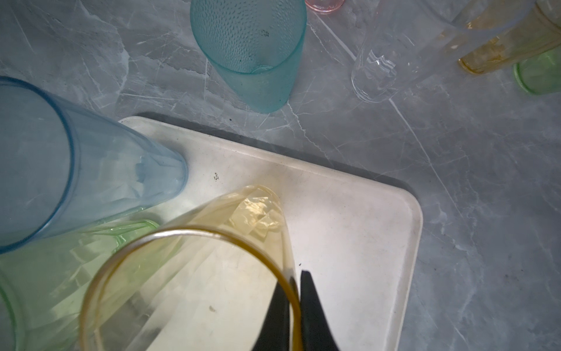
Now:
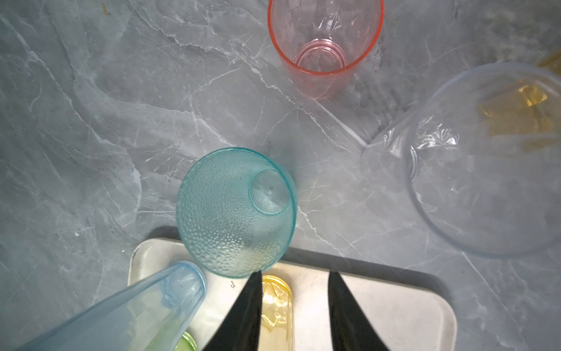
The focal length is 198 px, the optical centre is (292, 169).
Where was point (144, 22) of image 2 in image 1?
out of view
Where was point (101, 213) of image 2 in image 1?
[76, 91]
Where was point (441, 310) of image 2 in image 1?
[410, 211]
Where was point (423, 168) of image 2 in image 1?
[403, 87]
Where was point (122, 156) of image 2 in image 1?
[111, 35]
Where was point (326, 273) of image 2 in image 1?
[311, 171]
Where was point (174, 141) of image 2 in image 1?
[172, 29]
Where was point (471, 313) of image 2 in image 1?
[434, 218]
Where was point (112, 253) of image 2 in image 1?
hidden
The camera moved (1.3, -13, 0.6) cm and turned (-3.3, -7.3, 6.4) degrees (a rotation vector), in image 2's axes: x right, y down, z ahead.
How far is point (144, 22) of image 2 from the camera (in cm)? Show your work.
Match in image 1: out of view, so can't triangulate
Depth ≈ 25.2 cm
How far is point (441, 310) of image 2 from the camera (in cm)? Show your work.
Match in image 1: (410, 211)
Lens distortion: small, but non-square pixels can throw off triangulation
Depth ≈ 22.0 cm
